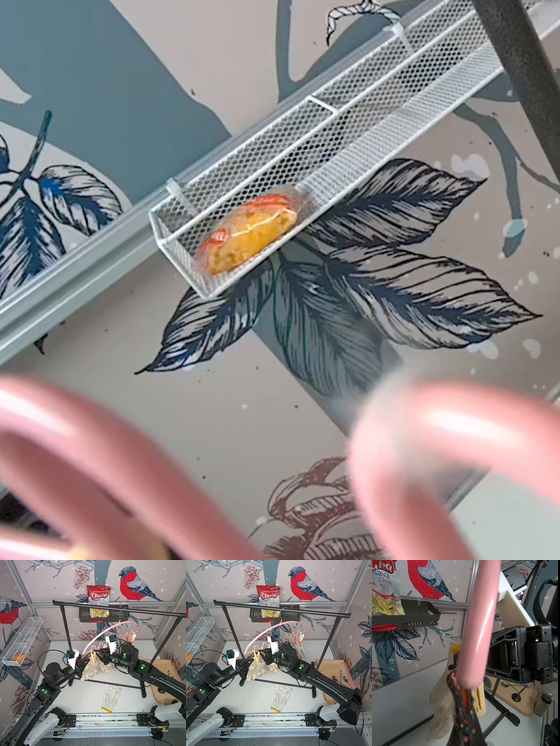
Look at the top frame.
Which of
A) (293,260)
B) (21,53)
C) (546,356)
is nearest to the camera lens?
(21,53)

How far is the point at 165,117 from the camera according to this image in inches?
24.33

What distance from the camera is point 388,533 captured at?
0.07 m

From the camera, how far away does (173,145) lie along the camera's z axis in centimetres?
62.3

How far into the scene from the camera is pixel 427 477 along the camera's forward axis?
0.219 feet

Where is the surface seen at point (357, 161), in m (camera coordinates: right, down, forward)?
(0.058, -0.085, 0.552)

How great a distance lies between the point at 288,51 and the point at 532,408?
0.59 metres

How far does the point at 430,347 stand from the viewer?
0.72 meters

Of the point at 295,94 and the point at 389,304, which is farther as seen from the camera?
the point at 389,304

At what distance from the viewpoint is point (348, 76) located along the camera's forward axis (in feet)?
1.96

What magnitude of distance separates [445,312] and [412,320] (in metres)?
0.04

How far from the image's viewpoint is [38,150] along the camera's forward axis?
0.61 m

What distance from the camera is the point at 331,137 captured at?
0.57 m

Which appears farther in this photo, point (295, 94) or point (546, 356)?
point (546, 356)

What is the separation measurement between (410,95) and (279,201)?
0.14 meters

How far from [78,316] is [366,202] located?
0.785 ft

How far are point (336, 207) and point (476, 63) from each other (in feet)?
0.59

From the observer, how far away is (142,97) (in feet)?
2.00

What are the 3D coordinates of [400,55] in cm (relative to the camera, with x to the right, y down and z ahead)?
(9.8, -17.9, 59.5)

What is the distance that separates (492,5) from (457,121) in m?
0.44

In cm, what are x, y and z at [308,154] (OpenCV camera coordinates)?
(2.3, -9.1, 56.7)

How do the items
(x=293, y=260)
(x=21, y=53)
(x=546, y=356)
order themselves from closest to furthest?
1. (x=21, y=53)
2. (x=293, y=260)
3. (x=546, y=356)
